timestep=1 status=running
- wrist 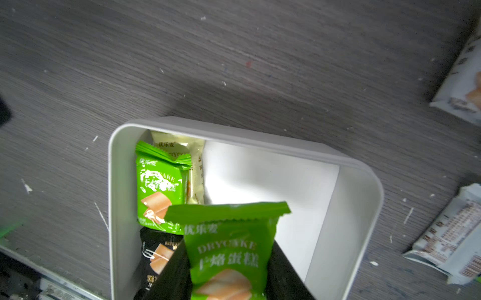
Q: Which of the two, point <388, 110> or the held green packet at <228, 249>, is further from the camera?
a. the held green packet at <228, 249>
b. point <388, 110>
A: b
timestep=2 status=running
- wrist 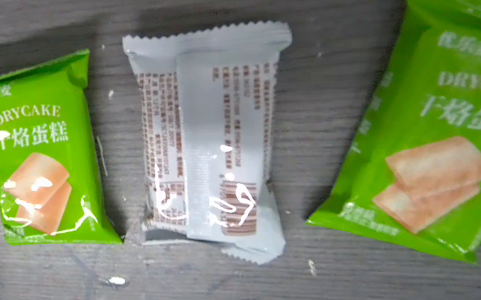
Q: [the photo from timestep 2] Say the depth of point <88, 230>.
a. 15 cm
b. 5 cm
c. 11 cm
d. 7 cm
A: a
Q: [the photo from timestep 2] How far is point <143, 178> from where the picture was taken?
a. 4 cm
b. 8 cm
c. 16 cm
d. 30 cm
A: c
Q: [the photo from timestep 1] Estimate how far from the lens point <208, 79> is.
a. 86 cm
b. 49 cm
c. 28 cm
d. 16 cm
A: d
